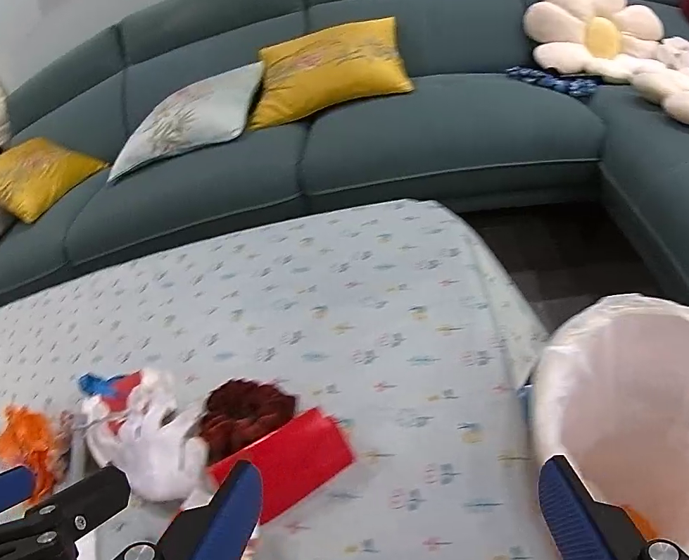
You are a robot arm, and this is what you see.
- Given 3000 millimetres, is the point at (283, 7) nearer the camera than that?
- yes
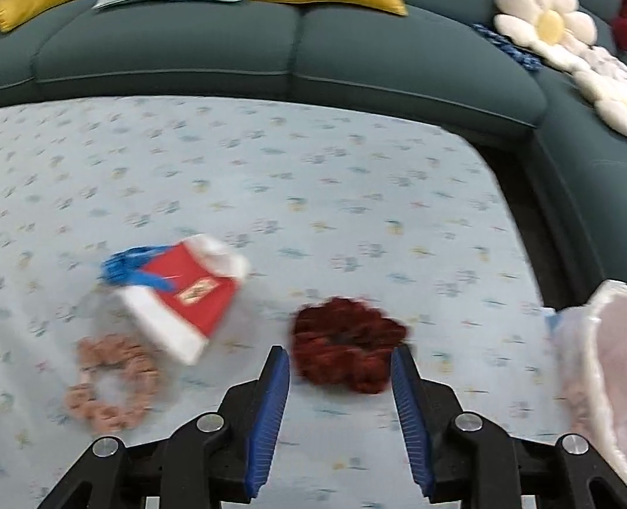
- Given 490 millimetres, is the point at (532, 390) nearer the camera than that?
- yes
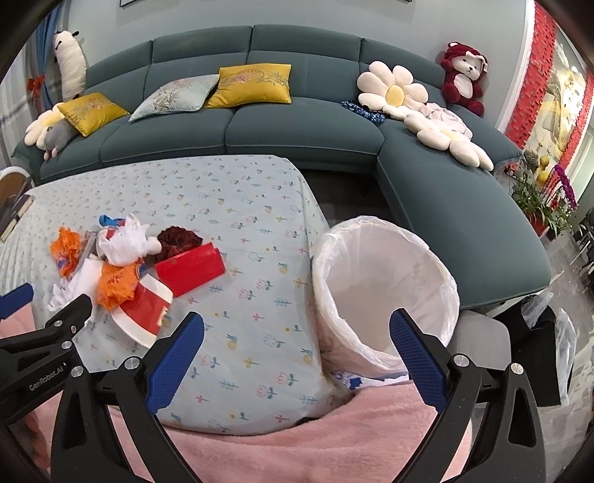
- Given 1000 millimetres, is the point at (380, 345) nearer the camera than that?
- yes
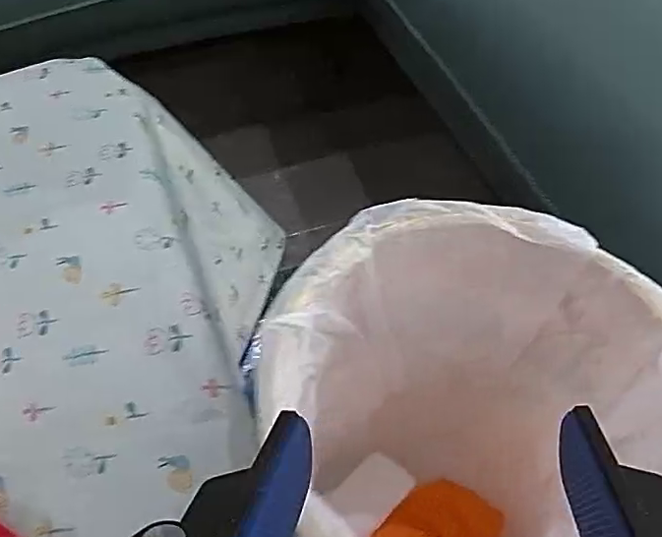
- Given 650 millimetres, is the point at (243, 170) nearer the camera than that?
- no
